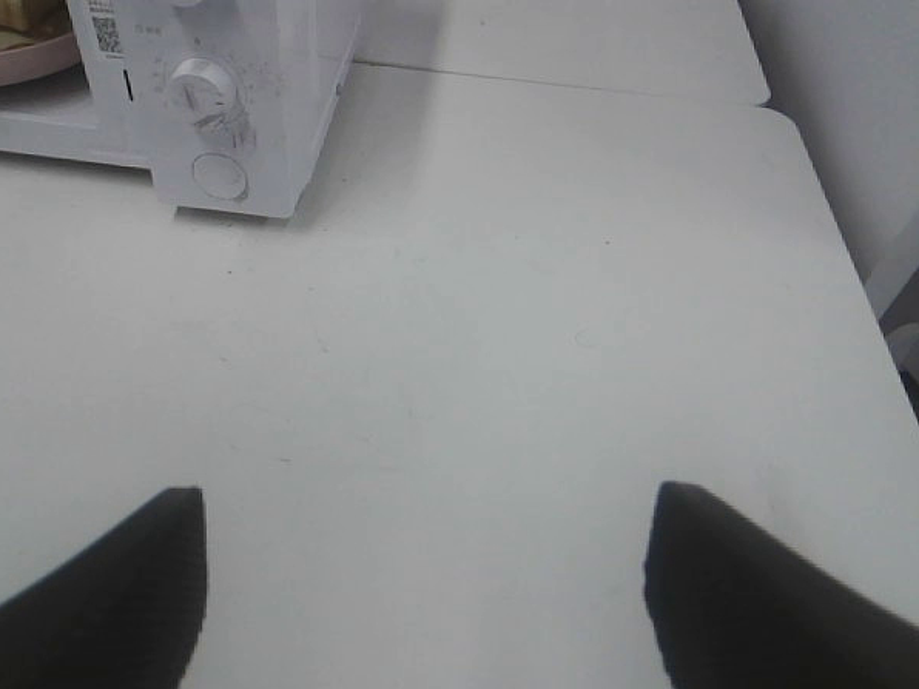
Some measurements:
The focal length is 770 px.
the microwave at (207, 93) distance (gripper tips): 15 inches
